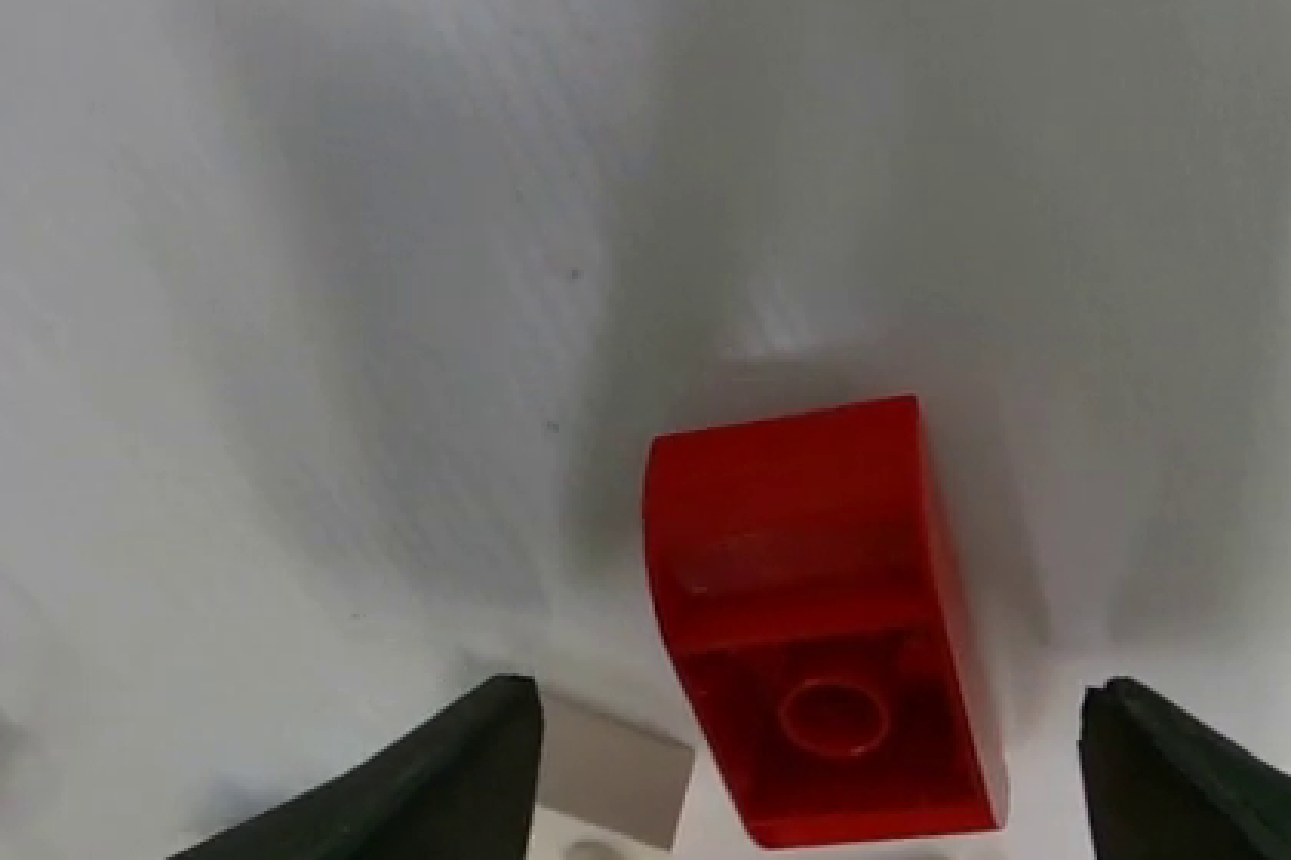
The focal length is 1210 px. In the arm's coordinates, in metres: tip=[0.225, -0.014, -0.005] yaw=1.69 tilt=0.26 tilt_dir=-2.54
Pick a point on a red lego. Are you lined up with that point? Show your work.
Red lego: at (800, 557)
Going straight down, the gripper lands at: (805, 709)
Error right in the image ≈ 0.000 m
Error up in the image ≈ 0.026 m
Image right, in the arm's axes = (cos(yaw), sin(yaw)) = (cos(1.69), sin(1.69)) = (-0.119, 0.993)
Image up, in the arm's axes = (-sin(yaw), cos(yaw)) = (-0.993, -0.119)
Move = error right × image right + error up × image up = 0.000 × (-0.119, 0.993) + 0.026 × (-0.993, -0.119) = (-0.026, -0.003) m
Target = tip + move = (0.225, -0.014) + (-0.026, -0.003) = (0.199, -0.017) m
Length of the move = √((-0.026)² + (-0.003)²) = 0.026 m
Lined up (within 0.02 m)? 0.026 ≥ 0.02, so no
